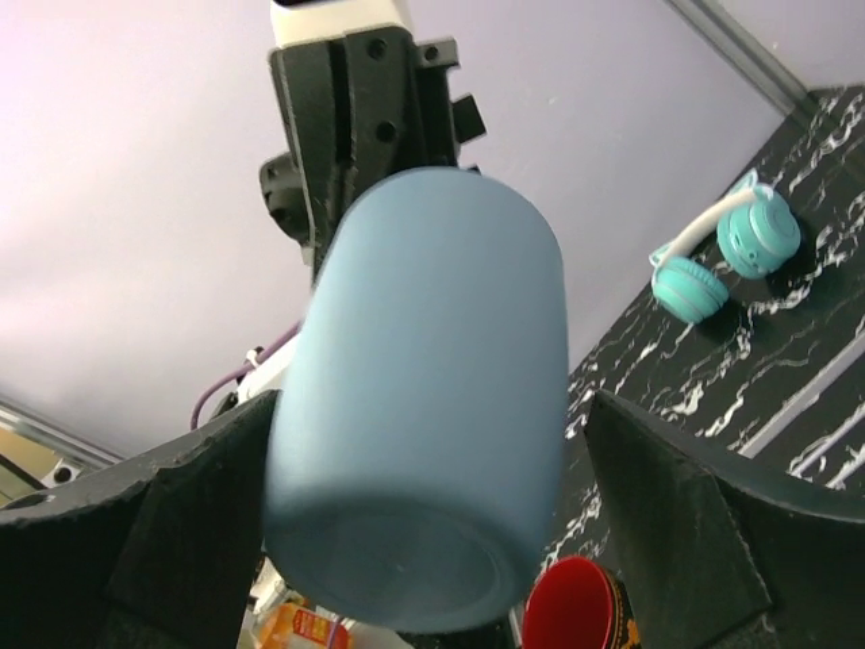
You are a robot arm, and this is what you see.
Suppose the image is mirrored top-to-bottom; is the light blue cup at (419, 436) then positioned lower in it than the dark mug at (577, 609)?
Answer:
yes
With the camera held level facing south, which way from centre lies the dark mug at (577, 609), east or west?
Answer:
west
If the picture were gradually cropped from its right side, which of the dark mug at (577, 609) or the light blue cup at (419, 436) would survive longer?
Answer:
the light blue cup
